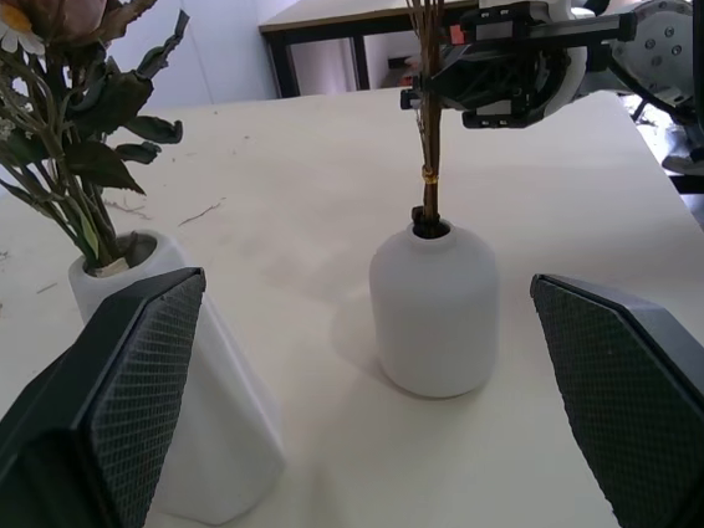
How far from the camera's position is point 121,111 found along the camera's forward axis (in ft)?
0.551

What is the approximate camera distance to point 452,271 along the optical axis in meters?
0.242

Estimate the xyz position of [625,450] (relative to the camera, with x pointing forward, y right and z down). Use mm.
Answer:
(74, 41, 28)

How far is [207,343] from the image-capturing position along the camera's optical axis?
0.205m

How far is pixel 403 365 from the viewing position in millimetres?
272

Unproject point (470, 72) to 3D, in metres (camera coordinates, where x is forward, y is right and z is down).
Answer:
(0.221, 0.053, -0.086)

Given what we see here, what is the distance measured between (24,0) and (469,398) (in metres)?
0.270

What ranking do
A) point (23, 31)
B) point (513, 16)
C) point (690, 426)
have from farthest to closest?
point (513, 16), point (23, 31), point (690, 426)

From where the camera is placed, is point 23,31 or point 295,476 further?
point 295,476

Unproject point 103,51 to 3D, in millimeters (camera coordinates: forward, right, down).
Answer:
(157, -82, -71)

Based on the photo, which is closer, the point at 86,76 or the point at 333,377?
the point at 86,76

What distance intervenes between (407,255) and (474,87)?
0.086 metres

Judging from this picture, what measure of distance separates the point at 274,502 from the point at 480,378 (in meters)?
0.130

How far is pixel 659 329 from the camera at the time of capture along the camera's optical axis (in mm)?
73

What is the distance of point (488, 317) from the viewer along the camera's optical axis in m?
0.258

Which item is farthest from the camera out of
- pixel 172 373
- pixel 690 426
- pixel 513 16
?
pixel 513 16

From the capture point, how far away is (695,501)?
0.203ft

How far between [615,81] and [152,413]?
1.116ft

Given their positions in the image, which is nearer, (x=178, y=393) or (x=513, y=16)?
(x=178, y=393)

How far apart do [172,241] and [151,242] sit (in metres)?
0.011

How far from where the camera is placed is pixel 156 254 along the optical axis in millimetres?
182

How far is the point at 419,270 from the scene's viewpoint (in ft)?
0.803
